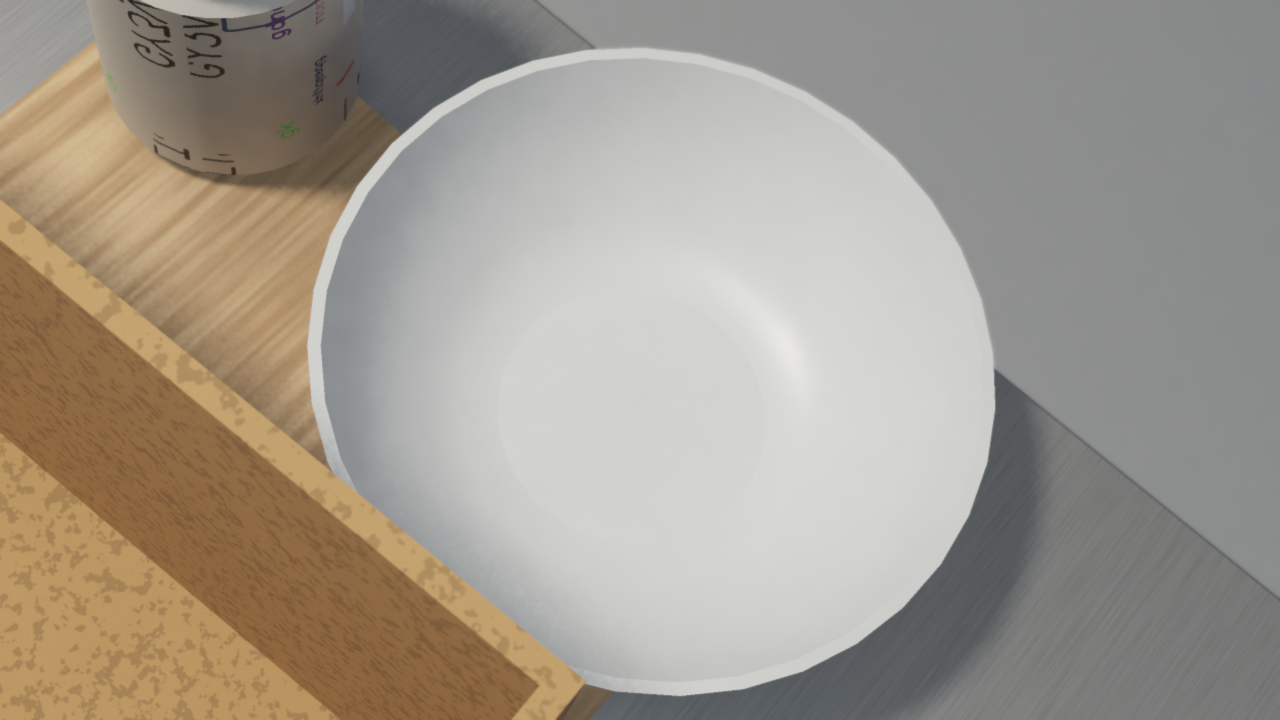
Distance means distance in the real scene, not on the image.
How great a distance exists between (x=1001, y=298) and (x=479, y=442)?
45.54 inches

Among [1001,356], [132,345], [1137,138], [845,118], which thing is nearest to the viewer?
[132,345]

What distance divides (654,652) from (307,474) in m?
0.16

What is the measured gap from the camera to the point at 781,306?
489 mm

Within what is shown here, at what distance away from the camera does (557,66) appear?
460mm

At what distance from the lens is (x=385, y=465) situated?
1.436ft

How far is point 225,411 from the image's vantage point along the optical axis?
11.45 inches

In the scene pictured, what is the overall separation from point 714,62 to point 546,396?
96 millimetres

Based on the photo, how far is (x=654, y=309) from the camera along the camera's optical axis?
48.9 centimetres

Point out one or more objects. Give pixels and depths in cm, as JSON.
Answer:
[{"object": "bowl", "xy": [656, 365], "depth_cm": 48.3}]

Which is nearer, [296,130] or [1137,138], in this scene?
[296,130]

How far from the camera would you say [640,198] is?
0.49m

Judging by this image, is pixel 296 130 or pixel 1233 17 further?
pixel 1233 17

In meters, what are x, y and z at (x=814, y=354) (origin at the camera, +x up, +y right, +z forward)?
(0.001, 0.046, 0.485)

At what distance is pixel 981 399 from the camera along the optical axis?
1.459ft

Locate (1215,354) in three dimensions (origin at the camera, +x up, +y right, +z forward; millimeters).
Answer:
(5, 496, 1578)

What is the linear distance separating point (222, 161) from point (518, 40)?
0.312 feet

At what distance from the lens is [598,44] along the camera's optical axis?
1.60m
